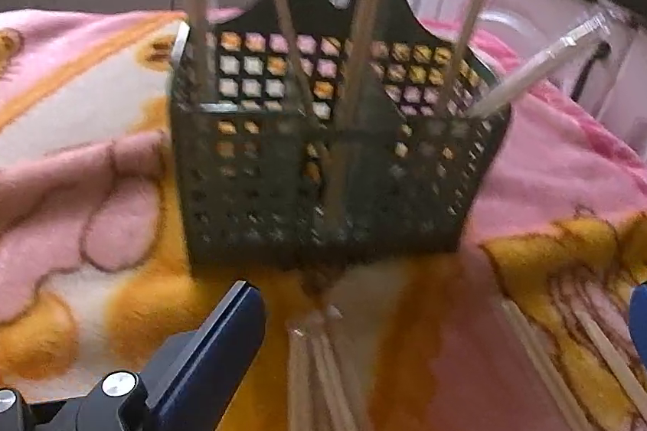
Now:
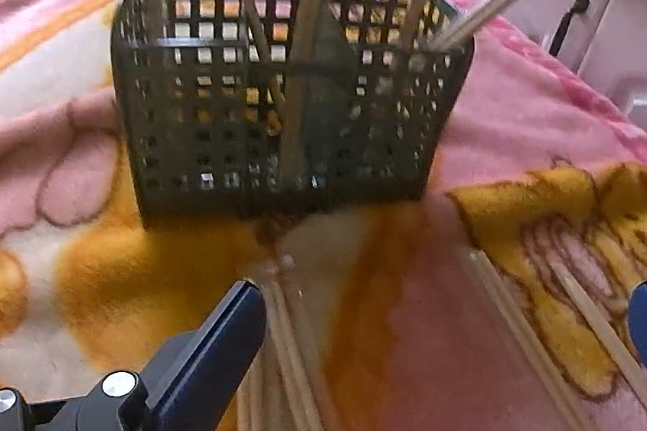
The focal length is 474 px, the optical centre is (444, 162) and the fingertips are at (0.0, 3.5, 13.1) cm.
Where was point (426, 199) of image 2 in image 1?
[461, 251]
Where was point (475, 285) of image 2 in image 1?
[507, 333]
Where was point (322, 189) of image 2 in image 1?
[364, 242]
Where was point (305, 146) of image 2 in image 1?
[347, 201]
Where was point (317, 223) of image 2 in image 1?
[359, 274]
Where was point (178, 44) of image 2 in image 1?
[226, 105]
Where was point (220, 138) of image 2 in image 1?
[267, 193]
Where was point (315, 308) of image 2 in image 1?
[360, 357]
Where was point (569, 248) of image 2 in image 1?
[592, 296]
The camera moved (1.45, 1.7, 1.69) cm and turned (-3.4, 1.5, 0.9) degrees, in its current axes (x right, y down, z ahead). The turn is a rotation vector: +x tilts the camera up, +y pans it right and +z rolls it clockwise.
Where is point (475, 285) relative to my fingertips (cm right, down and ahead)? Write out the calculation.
In image 1: (507, 333)
Lens distortion: too large to triangulate
Depth by eye ≈ 25.9 cm
Right of the camera ≈ 1.8 cm
Down from the camera ≈ 6.9 cm
From the fingertips = (right, down, depth) - fingertips = (1.8, 6.9, 25.9) - (0.0, 3.5, 13.1) = (1.8, 3.4, 12.8) cm
Would closing now pinch that exact spot? no
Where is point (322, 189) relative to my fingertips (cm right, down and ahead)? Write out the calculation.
In image 1: (364, 242)
Lens distortion: small
Without the rotation = (364, 242) rotated by (3.4, -1.5, -0.9) degrees = (353, 215)
Shift in x = 353 - 322 = 31 px
Pixels from centre = 353 - 444 = -91 px
Depth = (focal length * move right - pixels from centre * move ahead) / shift = (474 * 1.45 - (-91) * 1.69) / 31 = (687.3 - (-153.79)) / 31 = 841.09 / 31 = 27.1 cm
Right of the camera ≈ -7.2 cm
Down from the camera ≈ 1.6 cm
From the fingertips = (right, down, depth) - fingertips = (-7.2, 1.6, 27.1) - (0.0, 3.5, 13.1) = (-7.2, -1.9, 14.0) cm
Would closing now pinch that exact spot? no
